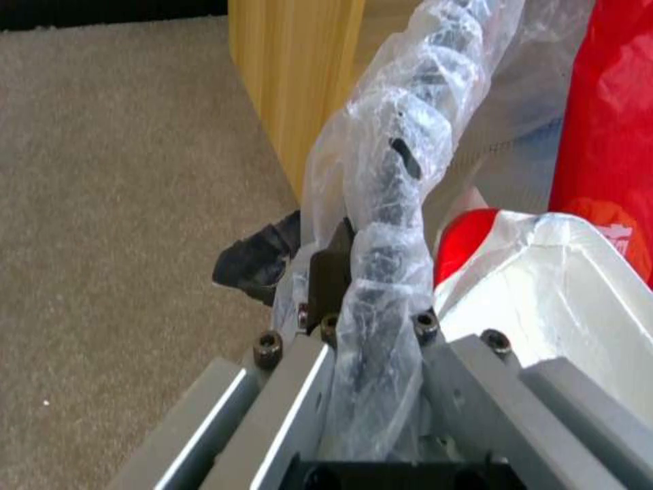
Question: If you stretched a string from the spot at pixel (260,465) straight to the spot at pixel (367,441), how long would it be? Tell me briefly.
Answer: Close to 3.8cm.

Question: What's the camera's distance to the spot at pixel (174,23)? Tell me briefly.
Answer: 74.6cm.

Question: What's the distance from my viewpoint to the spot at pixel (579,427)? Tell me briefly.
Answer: The depth is 6.8cm.

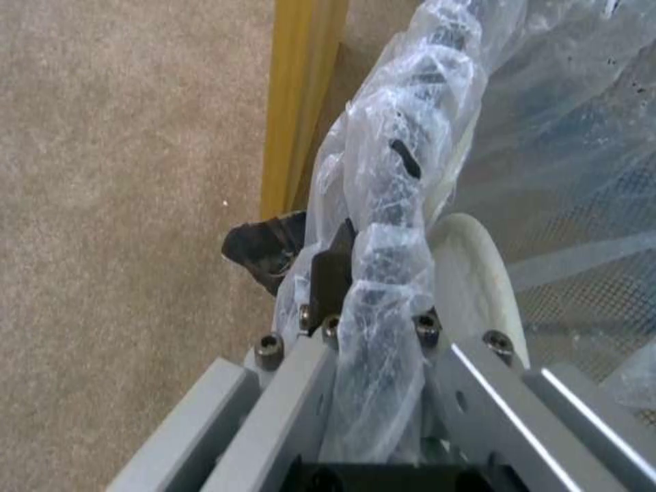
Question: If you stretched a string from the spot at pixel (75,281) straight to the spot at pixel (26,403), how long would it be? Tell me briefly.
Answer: Close to 9.8cm.

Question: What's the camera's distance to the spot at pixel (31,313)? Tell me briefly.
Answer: 34.5cm.

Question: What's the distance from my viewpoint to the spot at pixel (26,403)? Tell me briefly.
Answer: The depth is 31.5cm.

